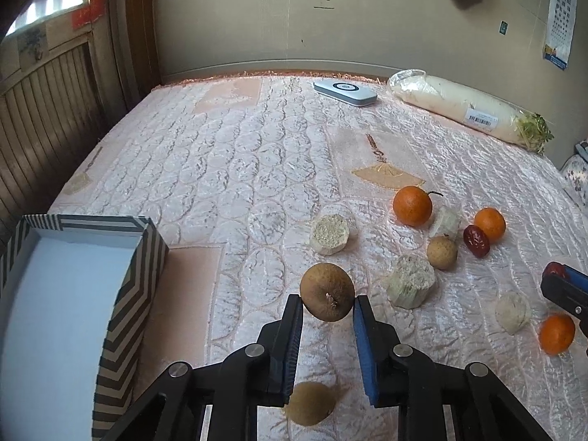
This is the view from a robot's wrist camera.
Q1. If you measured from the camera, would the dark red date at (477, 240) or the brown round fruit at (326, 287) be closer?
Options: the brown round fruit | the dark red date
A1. the brown round fruit

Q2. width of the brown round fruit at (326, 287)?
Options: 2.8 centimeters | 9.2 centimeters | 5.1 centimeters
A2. 2.8 centimeters

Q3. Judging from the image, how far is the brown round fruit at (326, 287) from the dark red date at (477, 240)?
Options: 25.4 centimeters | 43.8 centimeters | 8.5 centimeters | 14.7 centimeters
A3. 14.7 centimeters

